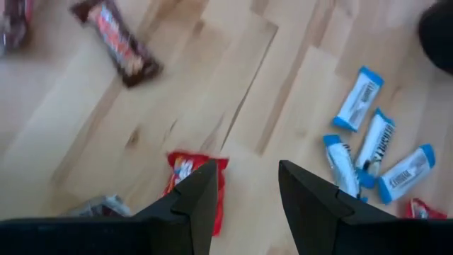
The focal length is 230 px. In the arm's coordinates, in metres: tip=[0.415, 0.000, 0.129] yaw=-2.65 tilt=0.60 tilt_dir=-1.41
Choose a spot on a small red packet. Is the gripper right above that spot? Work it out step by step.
Small red packet: at (186, 161)
Going straight down, the gripper lands at: (212, 174)
Offset right in the picture ≈ -0.027 m
Offset up in the picture ≈ 0.012 m
Picture right, in the arm's axes = (cos(yaw), sin(yaw)) = (cos(-2.65), sin(-2.65)) = (-0.882, -0.472)
Picture up, in the arm's axes = (-sin(yaw), cos(yaw)) = (0.472, -0.882)
Move = offset right × picture right + offset up × picture up = -0.027 × (-0.882, -0.472) + 0.012 × (0.472, -0.882) = (0.029, 0.002) m
Target = tip + move = (0.415, 0.000) + (0.029, 0.002) = (0.444, 0.002) m
Distance to move = √(0.029² + 0.002²) = 0.029 m
Lined up (within 0.02 m)? 0.029 ≥ 0.02, so no
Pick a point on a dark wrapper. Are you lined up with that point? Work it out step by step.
Dark wrapper: at (137, 64)
Going straight down, the gripper lands at: (212, 174)
Offset right in the picture ≈ -0.077 m
Offset up in the picture ≈ 0.105 m
Picture right, in the arm's axes = (cos(yaw), sin(yaw)) = (cos(-2.65), sin(-2.65)) = (-0.882, -0.472)
Picture up, in the arm's axes = (-sin(yaw), cos(yaw)) = (0.472, -0.882)
Move = offset right × picture right + offset up × picture up = -0.077 × (-0.882, -0.472) + 0.105 × (0.472, -0.882) = (0.117, -0.056) m
Target = tip + move = (0.415, 0.000) + (0.117, -0.056) = (0.532, -0.056) m
Distance to move = √(0.117² + (-0.056)²) = 0.130 m
Lined up (within 0.02 m)? 0.130 ≥ 0.02, so no
